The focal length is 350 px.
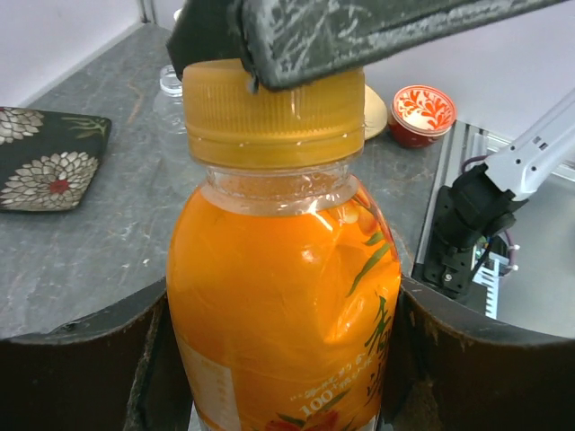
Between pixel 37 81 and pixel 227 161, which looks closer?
pixel 227 161

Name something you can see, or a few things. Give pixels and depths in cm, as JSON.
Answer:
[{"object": "red bowl", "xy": [424, 112], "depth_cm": 67.4}, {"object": "orange juice bottle", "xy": [283, 296], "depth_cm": 7.0}, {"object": "yellow cap", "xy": [275, 112], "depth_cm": 6.2}]

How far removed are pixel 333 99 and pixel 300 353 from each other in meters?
0.051

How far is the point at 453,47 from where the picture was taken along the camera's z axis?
646 mm

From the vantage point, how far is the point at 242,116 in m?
0.063

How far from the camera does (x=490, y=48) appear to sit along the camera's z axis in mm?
626

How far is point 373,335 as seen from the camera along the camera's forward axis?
0.227ft

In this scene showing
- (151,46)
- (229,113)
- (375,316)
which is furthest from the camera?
(151,46)

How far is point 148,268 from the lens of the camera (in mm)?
475

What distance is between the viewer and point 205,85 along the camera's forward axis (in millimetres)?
63

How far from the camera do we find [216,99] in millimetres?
63

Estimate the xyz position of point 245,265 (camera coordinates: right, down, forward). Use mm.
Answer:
(-9, 10, 70)

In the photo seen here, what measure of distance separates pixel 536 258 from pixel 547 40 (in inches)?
14.39

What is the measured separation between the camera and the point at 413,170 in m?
0.650

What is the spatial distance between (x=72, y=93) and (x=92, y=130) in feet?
0.421

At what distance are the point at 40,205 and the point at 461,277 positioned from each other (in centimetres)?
61.3

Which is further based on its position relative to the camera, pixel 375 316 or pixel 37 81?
pixel 37 81

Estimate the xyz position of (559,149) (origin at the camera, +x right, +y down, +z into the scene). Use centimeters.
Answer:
(29.9, -7.5, 39.0)
